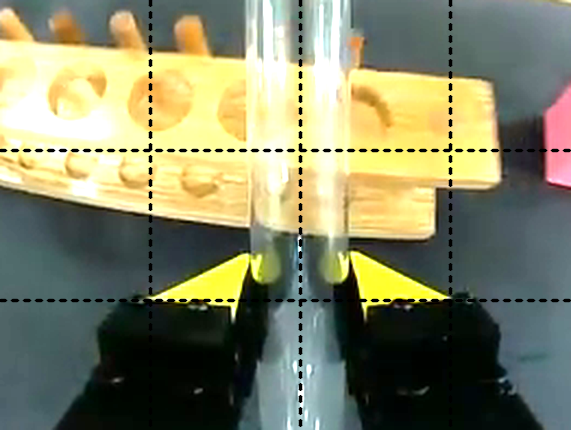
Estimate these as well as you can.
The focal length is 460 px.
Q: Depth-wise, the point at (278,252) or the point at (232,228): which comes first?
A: point at (278,252)
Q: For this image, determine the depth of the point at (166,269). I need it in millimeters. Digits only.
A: 208
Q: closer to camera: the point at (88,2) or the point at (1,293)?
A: point at (1,293)
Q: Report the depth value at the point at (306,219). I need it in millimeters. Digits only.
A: 94
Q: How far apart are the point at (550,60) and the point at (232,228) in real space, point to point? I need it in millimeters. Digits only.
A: 206
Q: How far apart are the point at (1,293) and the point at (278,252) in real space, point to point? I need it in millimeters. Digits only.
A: 183
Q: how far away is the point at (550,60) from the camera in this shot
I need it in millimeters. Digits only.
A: 231
